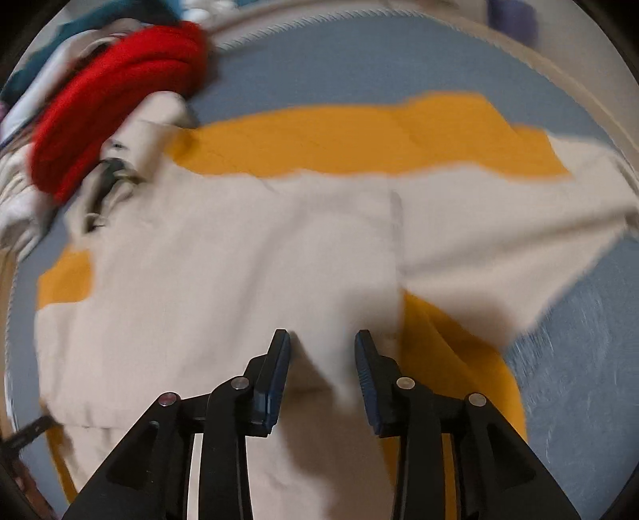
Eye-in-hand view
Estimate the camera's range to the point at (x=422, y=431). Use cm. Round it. Roughly 6 cm.
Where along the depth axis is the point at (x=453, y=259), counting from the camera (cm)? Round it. 12 cm.
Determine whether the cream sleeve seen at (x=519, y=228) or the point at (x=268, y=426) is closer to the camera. The point at (x=268, y=426), I think.
